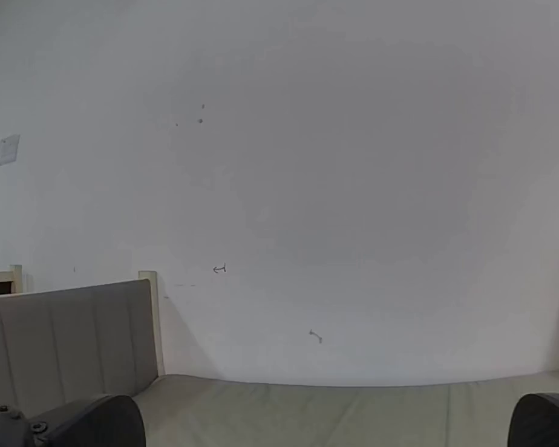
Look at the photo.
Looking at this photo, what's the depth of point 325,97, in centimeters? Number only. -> 113.8
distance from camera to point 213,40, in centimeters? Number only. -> 127.2
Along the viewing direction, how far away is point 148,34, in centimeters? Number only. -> 136.5
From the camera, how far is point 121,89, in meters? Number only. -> 1.369
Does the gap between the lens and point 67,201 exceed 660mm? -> Yep
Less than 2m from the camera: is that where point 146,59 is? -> Yep
